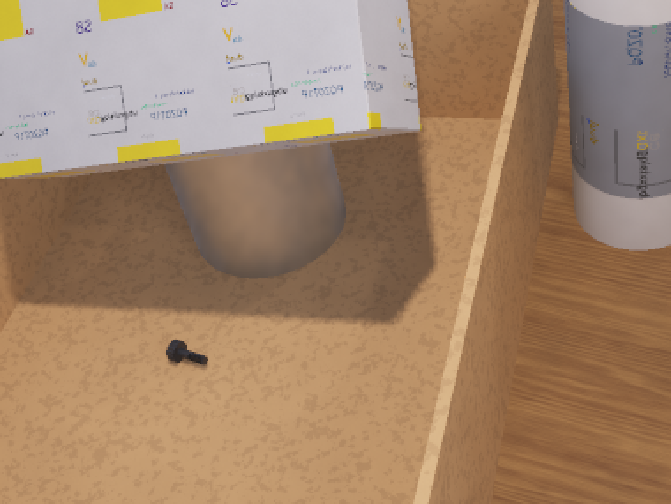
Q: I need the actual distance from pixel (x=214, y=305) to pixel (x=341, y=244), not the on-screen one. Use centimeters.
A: approximately 8.1 cm
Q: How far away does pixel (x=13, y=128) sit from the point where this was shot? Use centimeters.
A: approximately 55.7 cm
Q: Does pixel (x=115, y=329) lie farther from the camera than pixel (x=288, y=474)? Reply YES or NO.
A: YES
